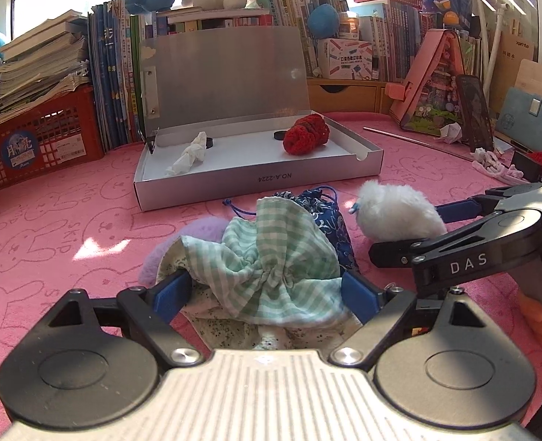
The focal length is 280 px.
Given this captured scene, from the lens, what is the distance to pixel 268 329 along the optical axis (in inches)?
5.35

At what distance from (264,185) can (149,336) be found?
0.807 feet

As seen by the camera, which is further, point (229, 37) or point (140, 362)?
point (229, 37)

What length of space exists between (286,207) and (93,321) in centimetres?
11.5

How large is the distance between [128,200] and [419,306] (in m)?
0.317

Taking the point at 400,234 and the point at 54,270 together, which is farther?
the point at 54,270

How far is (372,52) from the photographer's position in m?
0.543

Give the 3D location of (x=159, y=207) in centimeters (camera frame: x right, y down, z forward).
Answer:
(-12.0, -1.3, 27.8)

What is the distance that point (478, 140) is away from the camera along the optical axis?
0.420 m

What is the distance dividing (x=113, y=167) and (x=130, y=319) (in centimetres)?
40.6

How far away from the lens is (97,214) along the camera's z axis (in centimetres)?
27.6

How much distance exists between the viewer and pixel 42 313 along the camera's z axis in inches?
6.13

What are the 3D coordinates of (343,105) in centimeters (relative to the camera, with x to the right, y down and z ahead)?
(16.7, -26.1, 57.3)

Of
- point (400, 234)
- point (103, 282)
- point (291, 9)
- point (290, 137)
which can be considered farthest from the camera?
point (291, 9)

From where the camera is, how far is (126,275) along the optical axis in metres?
0.201

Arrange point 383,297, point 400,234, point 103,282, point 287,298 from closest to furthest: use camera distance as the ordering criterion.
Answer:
1. point 383,297
2. point 287,298
3. point 400,234
4. point 103,282

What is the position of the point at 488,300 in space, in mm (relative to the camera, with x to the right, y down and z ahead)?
(178, 68, 166)

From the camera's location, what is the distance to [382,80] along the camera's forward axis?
57.8cm

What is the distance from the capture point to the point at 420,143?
17.92 inches

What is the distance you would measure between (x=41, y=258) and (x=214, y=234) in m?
0.204

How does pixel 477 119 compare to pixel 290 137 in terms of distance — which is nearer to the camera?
pixel 290 137

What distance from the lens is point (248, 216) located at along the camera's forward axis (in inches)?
10.45

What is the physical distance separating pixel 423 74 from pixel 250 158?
1.349 feet
